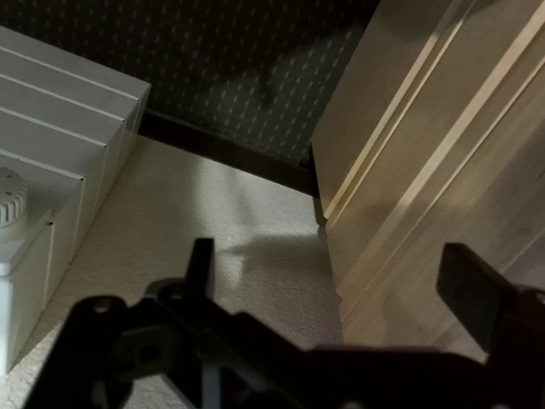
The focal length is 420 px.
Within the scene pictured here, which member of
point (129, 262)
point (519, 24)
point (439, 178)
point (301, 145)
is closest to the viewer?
point (519, 24)

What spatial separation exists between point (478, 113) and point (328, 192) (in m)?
0.284

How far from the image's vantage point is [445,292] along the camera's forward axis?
15.9 centimetres

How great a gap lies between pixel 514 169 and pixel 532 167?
0.016 meters

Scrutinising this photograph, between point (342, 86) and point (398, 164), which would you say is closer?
point (398, 164)

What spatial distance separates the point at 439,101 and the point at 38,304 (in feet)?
1.490

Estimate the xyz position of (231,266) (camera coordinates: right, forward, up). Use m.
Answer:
(-0.060, 0.603, -0.090)

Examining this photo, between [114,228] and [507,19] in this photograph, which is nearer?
[507,19]

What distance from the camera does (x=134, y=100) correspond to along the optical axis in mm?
595

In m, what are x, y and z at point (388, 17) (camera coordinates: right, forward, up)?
(0.174, 0.637, 0.281)

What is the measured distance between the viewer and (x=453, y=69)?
0.426 metres

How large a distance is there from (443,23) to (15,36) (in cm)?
57.7

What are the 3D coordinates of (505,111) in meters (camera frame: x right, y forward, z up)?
(0.187, 0.343, 0.075)

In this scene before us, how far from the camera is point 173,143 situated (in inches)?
32.00

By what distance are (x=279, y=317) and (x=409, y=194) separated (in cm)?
24.0

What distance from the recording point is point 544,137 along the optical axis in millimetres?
302

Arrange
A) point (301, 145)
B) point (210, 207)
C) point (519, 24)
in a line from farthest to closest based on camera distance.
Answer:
point (301, 145) > point (210, 207) > point (519, 24)

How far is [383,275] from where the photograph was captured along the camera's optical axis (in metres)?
0.462

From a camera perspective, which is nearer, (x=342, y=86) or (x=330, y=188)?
(x=330, y=188)

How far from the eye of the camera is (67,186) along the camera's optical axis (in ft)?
1.314

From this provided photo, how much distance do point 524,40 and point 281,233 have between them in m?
0.456

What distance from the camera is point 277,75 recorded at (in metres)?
0.838

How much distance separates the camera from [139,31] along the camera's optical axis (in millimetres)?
795
